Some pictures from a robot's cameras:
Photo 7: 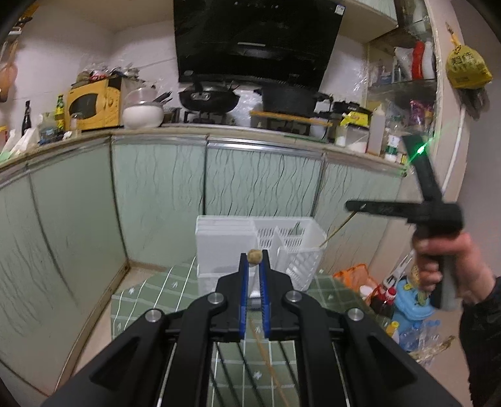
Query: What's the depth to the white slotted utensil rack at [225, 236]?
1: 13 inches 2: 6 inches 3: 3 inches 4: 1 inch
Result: 1
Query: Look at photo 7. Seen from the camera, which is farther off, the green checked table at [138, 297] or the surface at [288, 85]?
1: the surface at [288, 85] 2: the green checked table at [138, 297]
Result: 1
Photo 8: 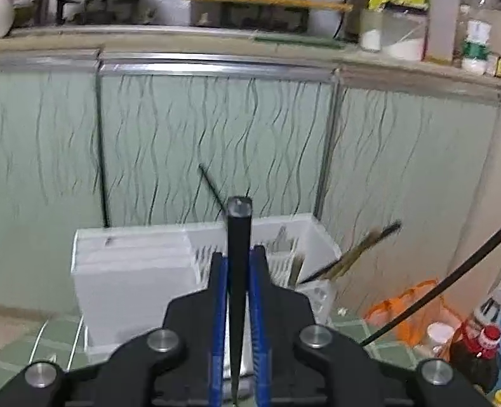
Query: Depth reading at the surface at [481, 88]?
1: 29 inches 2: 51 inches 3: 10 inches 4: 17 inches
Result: 1
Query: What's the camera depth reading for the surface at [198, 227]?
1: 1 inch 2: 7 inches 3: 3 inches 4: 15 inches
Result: 4
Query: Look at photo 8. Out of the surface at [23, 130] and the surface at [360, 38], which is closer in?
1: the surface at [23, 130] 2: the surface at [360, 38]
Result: 1
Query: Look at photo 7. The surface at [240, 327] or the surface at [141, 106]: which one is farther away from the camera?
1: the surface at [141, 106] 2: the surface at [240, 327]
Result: 1
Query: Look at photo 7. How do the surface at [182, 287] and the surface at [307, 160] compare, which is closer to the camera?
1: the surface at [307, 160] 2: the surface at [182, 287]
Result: 2
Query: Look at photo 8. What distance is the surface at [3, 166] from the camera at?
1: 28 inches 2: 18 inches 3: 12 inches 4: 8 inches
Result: 1
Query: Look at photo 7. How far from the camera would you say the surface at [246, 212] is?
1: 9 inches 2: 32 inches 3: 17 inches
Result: 2
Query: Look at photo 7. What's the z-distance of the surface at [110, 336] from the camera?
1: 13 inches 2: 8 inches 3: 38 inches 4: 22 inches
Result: 4
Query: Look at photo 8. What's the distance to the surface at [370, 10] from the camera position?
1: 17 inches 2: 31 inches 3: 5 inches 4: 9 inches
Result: 2
